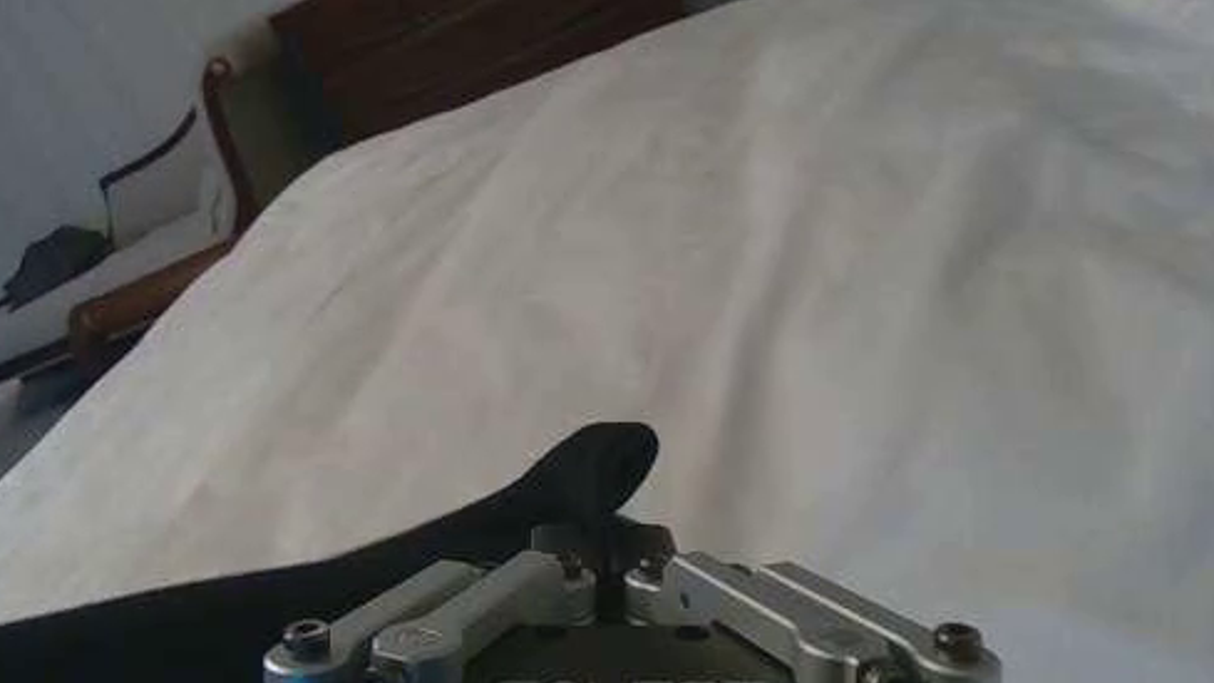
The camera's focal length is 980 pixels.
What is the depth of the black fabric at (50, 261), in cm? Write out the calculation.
Physical size ≈ 39.1 cm
Edges: (5, 287), (98, 234)
Size in pixels = √((98 - 5)² + (287 - 234)²) = 107 px
Distance from the camera = focal length × physical size / size in pixels = 980 × 39.1 / 107 = 358.1 cm
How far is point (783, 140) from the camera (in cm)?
67.1
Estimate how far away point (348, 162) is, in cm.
145.3
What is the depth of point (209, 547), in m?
0.54
